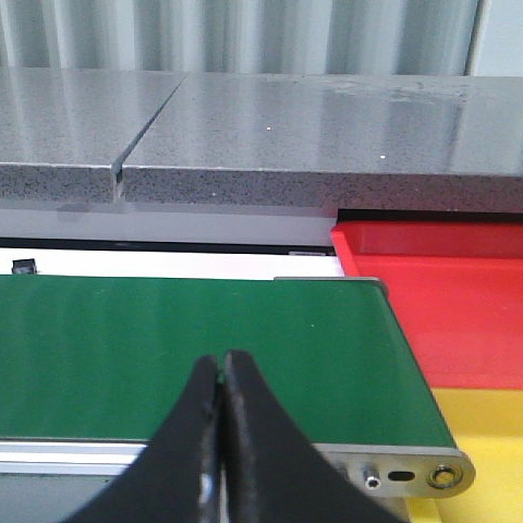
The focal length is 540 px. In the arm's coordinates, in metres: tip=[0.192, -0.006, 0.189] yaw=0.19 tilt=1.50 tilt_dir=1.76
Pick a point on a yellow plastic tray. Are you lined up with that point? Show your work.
Yellow plastic tray: pixel (514, 433)
Spot straight below the gripper: below the image
Error right in the image ≈ 0.171 m
Error up in the image ≈ 0.166 m
Image right, in the arm's axes = (cos(yaw), sin(yaw)) = (cos(0.19), sin(0.19)) = (0.982, 0.189)
Image up, in the arm's axes = (-sin(yaw), cos(yaw)) = (-0.189, 0.982)
Move = error right · image right + error up · image up = 0.171 · (0.982, 0.189) + 0.166 · (-0.189, 0.982) = (0.137, 0.195) m
Goal = tip + move = (0.192, -0.006) + (0.137, 0.195) = (0.329, 0.189) m
Length of the move = √(0.137² + 0.195²) = 0.238 m
Lined up (within 0.02 m)? 0.238 ≥ 0.02, so no
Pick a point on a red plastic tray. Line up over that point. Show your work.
Red plastic tray: pixel (481, 291)
Spot straight below the gripper: below the image
Error right in the image ≈ 0.228 m
Error up in the image ≈ 0.344 m
Image right, in the arm's axes = (cos(yaw), sin(yaw)) = (cos(0.19), sin(0.19)) = (0.982, 0.189)
Image up, in the arm's axes = (-sin(yaw), cos(yaw)) = (-0.189, 0.982)
Move = error right · image right + error up · image up = 0.228 · (0.982, 0.189) + 0.344 · (-0.189, 0.982) = (0.159, 0.381) m
Goal = tip + move = (0.192, -0.006) + (0.159, 0.381) = (0.351, 0.375) m
Length of the move = √(0.159² + 0.381²) = 0.413 m
Lined up before moving (within 0.02 m)? 0.413 ≥ 0.02, so no
